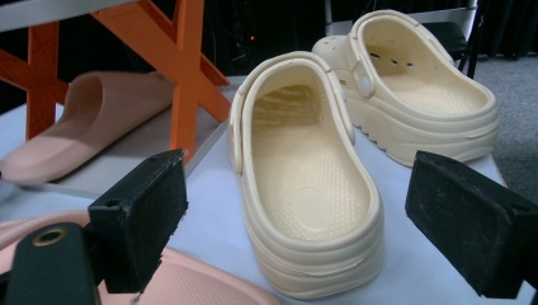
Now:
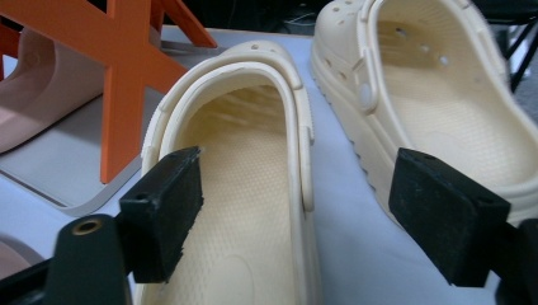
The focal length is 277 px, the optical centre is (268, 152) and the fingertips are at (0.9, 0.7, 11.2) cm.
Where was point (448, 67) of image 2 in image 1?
[414, 69]
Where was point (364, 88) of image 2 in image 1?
[364, 80]
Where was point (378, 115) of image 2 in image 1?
[378, 94]
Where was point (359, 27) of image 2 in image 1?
[352, 42]
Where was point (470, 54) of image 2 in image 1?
[426, 52]
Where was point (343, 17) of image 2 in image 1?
[333, 45]
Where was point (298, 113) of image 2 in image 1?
[333, 86]
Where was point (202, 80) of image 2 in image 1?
[264, 73]
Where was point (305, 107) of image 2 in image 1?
[336, 81]
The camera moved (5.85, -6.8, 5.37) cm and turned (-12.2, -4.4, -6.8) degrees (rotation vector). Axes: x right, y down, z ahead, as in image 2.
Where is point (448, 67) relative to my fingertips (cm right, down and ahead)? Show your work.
In image 1: (414, 69)
Lens distortion: small
With the camera's turn undone = (414, 69) rotated by (12.2, 4.4, 6.8) degrees = (471, 16)
Parallax in y = 16 - 67 = -51 px
Pixels from centre = 16 - 152 = -136 px
Depth = (focal length × move down - pixels from centre × move ahead) / parallax = (277 × (-6.8) - (-136) × 5.37) / (-51) = (-1883.6 - (-730.32)) / (-51) = -1153.28 / (-51) = 22.6 cm
Right of the camera ≈ 14.9 cm
Down from the camera ≈ -6.9 cm
Offset = (right, down, depth) - fingertips = (14.9, -6.9, 22.6) - (0.9, 0.7, 11.2) = (14.0, -7.6, 11.4) cm
Would closing now pinch that exact spot? no
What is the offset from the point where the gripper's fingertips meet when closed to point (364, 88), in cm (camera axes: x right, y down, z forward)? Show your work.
In image 1: (364, 80)
Lens distortion: small
With the camera's turn undone = (364, 80) rotated by (12.2, 4.4, 6.8) degrees = (410, 24)
Parallax in y = 24 - 88 = -64 px
Pixels from centre = 24 - 152 = -128 px
Depth = (focal length × move down - pixels from centre × move ahead) / parallax = (277 × (-6.8) - (-128) × 5.37) / (-64) = (-1883.6 - (-687.36)) / (-64) = -1196.24 / (-64) = 18.7 cm
Right of the camera = (x - centre x) × depth / focal length = (364 - 268) × 18.7 / 277 = 6.5 cm
Down from the camera = (y - centre y) × depth / focal length = (88 - 152) × 18.7 / 277 = -4.3 cm
Offset = (right, down, depth) - fingertips = (6.5, -4.3, 18.7) - (0.9, 0.7, 11.2) = (5.6, -5.0, 7.5) cm
Would closing now pinch that exact spot? no
